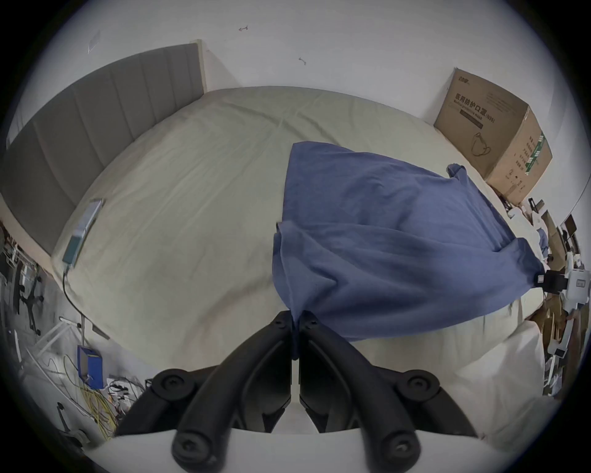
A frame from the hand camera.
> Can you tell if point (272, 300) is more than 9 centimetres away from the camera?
Yes
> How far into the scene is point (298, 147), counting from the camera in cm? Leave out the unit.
32.2
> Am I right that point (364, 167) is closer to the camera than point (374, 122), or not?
Yes
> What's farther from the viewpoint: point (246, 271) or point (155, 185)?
point (155, 185)
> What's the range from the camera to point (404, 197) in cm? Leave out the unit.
25.6
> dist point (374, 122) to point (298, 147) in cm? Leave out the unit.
38.0
